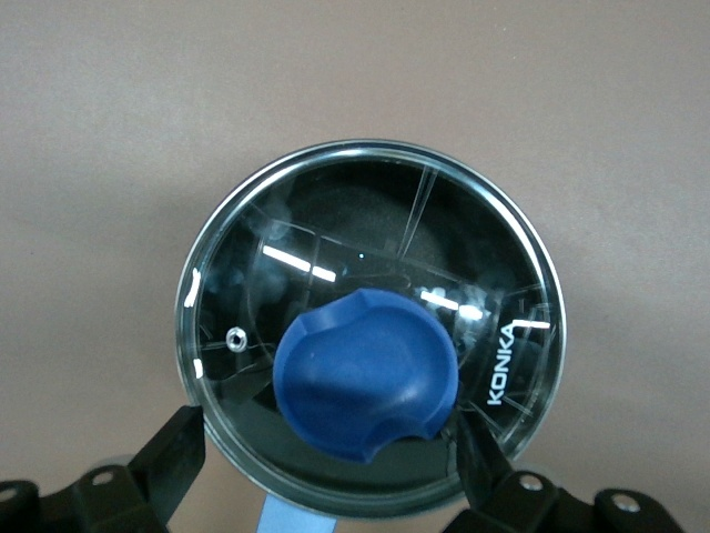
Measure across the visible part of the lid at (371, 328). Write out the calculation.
Physical span: about 16.7 cm
Edge pixels: (178, 328), (564, 328)
Span in pixels = 564 - 178 = 386 px
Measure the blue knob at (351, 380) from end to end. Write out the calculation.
Physical span: about 5.8 cm
Edge pixels: (278, 408), (451, 342)
Span in pixels = sqrt((451 - 278)^2 + (408 - 342)^2) = 185 px
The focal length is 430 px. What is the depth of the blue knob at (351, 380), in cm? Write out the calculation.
Depth = focal length * physical span / span in pixels = 430 * 5.8 / 185 = 13.5 cm
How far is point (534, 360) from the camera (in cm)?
18.4
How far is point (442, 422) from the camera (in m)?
0.135
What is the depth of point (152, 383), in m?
0.284
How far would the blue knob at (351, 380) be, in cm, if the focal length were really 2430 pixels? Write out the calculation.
Depth = focal length * physical span / span in pixels = 2430 * 5.8 / 185 = 76.2 cm
